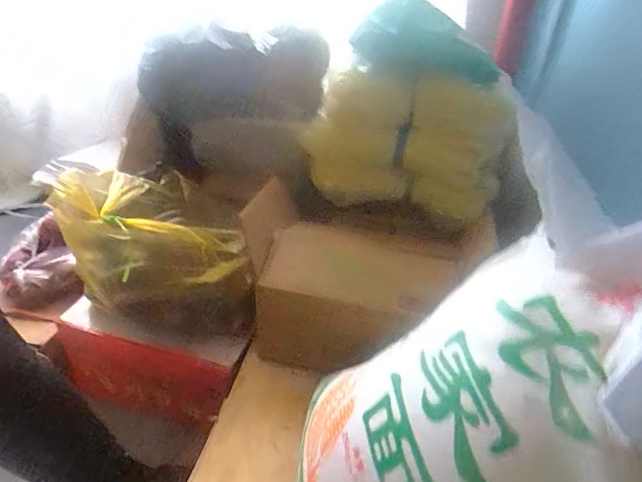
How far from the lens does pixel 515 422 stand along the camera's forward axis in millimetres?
357

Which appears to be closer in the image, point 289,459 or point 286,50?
point 289,459

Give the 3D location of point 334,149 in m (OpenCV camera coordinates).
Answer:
(0.032, -0.211, 1.009)

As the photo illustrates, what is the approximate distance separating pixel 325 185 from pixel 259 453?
1.963 feet

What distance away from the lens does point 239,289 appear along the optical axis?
90.9 centimetres

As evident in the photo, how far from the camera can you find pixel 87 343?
962 mm

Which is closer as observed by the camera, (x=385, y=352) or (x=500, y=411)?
(x=500, y=411)

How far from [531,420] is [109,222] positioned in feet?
2.45

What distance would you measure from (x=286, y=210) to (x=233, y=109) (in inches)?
11.14

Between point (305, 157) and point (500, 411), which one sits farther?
point (305, 157)

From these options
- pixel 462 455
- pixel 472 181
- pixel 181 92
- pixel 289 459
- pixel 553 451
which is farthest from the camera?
pixel 181 92

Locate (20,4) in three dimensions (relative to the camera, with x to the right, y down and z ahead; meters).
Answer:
(-0.960, -0.754, 1.396)

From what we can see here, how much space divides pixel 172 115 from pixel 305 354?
2.264 ft

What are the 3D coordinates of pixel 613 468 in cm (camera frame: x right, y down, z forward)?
(21.2, 16.5, 31.7)

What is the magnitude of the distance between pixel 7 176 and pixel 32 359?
154.1cm

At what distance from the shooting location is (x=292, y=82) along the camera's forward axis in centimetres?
98.8

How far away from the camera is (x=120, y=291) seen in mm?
871

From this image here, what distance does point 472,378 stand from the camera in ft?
1.32

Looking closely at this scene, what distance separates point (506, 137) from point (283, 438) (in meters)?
0.73

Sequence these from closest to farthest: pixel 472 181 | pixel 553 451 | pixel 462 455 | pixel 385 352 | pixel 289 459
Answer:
pixel 553 451, pixel 462 455, pixel 385 352, pixel 289 459, pixel 472 181

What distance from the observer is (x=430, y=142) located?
95.1 cm

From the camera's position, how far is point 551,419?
0.35 metres

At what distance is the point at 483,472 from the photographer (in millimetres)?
363
